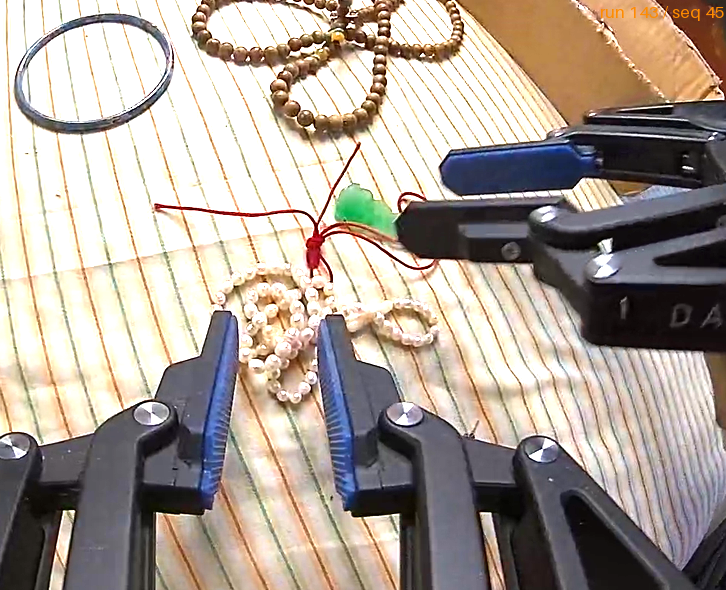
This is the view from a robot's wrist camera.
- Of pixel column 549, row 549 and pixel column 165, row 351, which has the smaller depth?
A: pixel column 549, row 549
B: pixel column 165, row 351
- A
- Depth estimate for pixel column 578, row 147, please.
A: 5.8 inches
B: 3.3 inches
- A
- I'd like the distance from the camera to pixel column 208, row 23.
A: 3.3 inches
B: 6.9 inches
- B
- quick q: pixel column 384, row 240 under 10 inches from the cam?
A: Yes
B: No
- A
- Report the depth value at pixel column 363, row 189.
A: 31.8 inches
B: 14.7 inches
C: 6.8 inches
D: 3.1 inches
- C
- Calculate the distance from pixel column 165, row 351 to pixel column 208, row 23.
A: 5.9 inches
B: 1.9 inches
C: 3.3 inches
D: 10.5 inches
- A
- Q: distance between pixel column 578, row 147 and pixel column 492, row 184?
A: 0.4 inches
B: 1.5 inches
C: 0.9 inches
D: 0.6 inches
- B
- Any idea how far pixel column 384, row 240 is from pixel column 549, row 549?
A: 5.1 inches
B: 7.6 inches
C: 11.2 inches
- A
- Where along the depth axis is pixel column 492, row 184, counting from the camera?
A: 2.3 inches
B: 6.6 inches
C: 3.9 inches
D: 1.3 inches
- B
